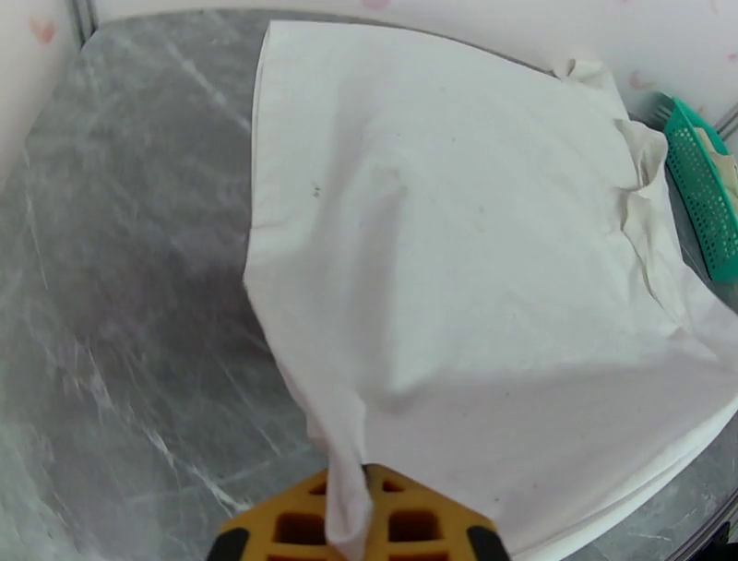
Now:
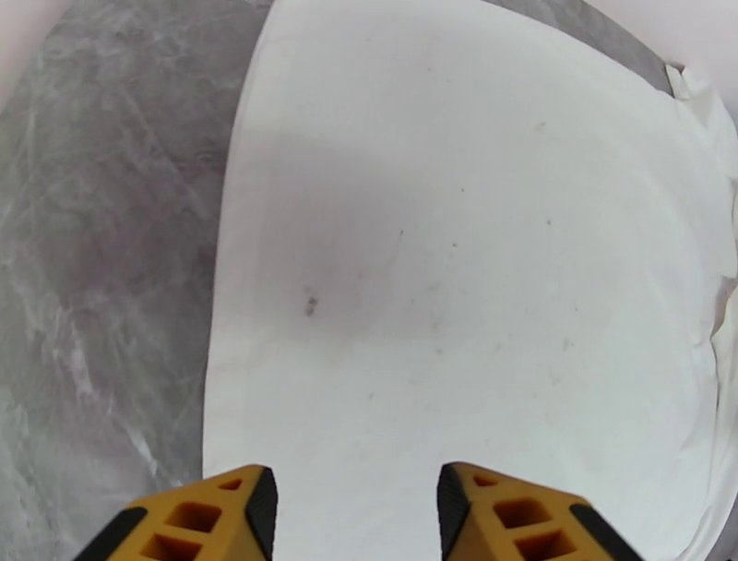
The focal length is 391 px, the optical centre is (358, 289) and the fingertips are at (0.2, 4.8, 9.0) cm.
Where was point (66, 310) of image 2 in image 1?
[83, 344]
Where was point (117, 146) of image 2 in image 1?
[110, 217]
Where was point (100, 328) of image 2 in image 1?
[114, 353]
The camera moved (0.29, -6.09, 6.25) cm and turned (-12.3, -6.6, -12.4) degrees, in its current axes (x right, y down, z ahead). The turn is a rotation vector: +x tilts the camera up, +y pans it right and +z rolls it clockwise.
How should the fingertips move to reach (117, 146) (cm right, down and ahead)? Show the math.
In image 1: (110, 217)
Lens distortion: small
Corrected for the turn = (110, 217) rotated by (12.3, 6.6, 12.4) degrees = (183, 84)
Parallax in x = 183 - 117 = 66 px
Pixels from centre = 183 - 358 = -175 px
Depth = (focal length · move right - pixels from centre · move ahead) / parallax = (391 · 0.29 - (-175) · 6.25) / 66 = (113.39 - (-1093.75)) / 66 = 1207.14 / 66 = 18.3 cm
Right of the camera ≈ -14.3 cm
Down from the camera ≈ -8.4 cm
Offset = (right, down, depth) - fingertips = (-14.3, -8.4, 18.3) - (0.2, 4.8, 9.0) = (-14.5, -13.2, 9.3) cm
If I closed now, would that point be between the fingertips? no
